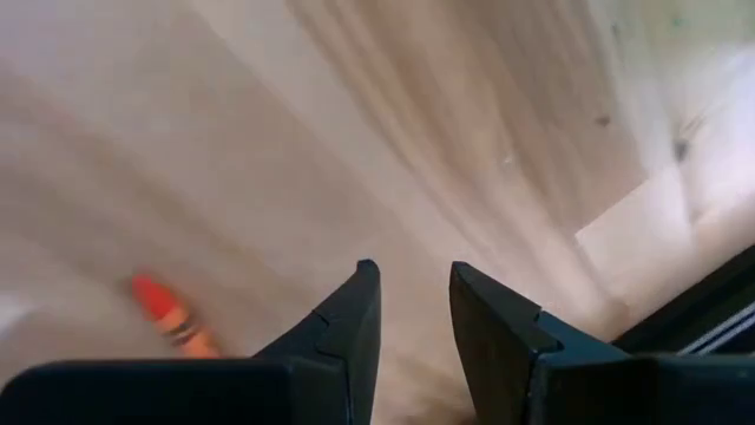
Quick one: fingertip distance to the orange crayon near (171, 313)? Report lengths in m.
0.075 meters.
